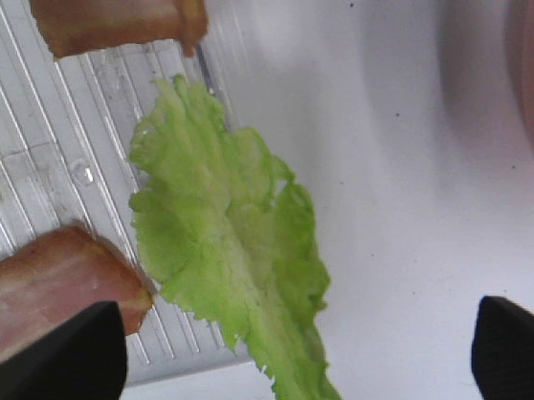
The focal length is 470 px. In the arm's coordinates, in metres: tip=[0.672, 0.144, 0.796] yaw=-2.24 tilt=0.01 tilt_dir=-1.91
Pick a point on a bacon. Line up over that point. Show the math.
Bacon: at (74, 26)
Going straight down, the gripper lands at: (296, 287)
Error right in the image ≈ -0.071 m
Error up in the image ≈ 0.072 m
Image right, in the arm's axes = (cos(yaw), sin(yaw)) = (cos(-2.24), sin(-2.24)) = (-0.620, -0.784)
Image up, in the arm's axes = (-sin(yaw), cos(yaw)) = (0.784, -0.620)
Move = error right * image right + error up * image up = -0.071 * (-0.620, -0.784) + 0.072 * (0.784, -0.620) = (0.100, 0.011) m
Target = tip + move = (0.672, 0.144) + (0.100, 0.011) = (0.772, 0.155) m
Length of the move = sqrt(0.100^2 + 0.011^2) = 0.101 m
Lined up before moving (within 0.02 m)? 0.101 >= 0.02, so no
